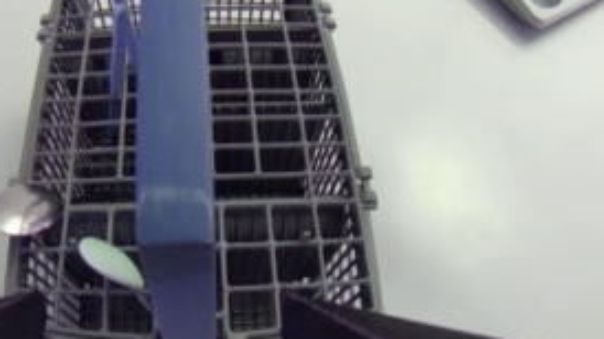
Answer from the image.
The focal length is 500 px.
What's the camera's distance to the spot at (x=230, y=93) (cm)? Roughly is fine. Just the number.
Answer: 24
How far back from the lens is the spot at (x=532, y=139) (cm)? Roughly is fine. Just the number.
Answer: 40
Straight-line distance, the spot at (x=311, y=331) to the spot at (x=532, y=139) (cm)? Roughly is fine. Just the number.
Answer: 37
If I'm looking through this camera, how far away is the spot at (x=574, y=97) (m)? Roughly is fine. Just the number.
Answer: 0.44
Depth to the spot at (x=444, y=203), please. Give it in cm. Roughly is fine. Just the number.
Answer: 36
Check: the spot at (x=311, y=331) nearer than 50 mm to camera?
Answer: nope
